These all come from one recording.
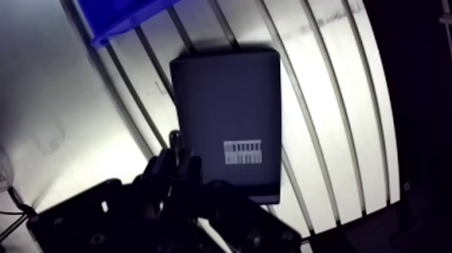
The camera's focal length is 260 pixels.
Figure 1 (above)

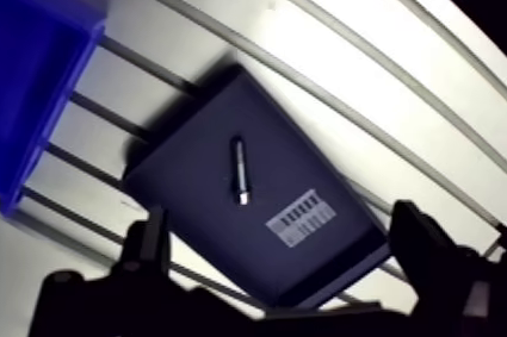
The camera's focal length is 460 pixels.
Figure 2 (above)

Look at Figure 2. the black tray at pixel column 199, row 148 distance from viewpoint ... 35.1 cm
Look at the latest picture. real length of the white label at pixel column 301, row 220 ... 5.0 cm
